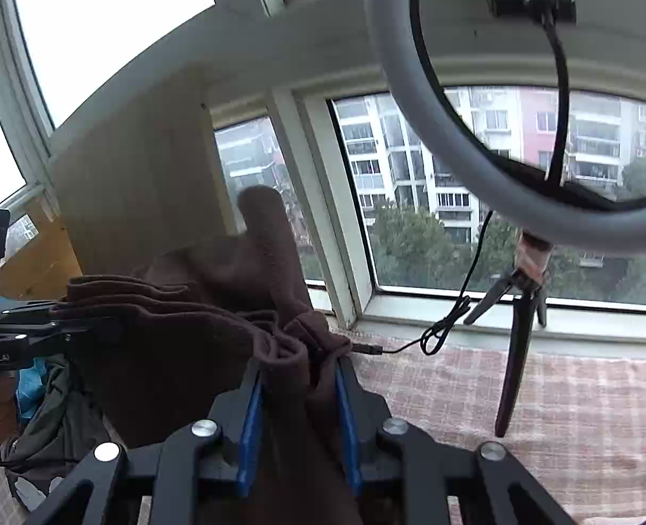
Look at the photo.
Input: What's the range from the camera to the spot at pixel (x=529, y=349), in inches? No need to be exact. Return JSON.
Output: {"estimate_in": 14}
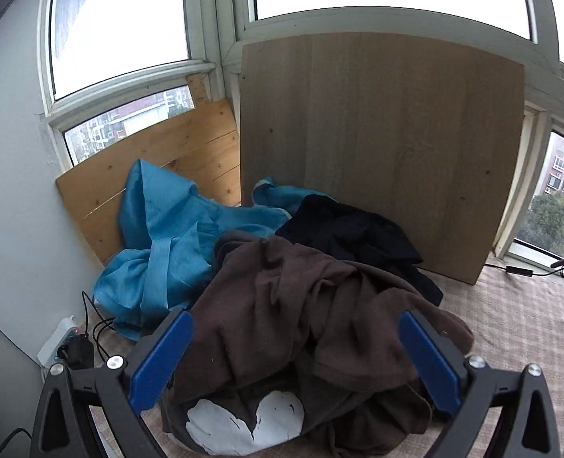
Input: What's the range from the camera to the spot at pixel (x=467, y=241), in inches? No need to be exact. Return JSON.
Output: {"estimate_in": 13}
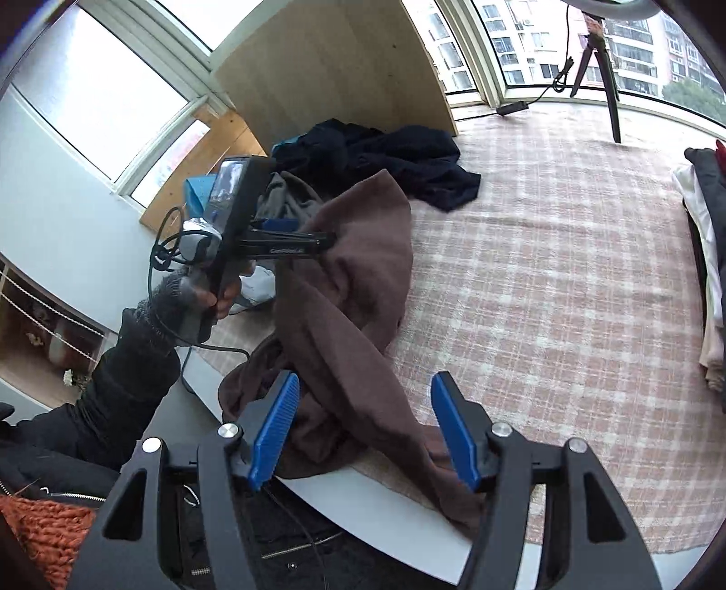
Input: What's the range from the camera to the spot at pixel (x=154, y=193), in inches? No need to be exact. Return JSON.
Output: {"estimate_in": 22}
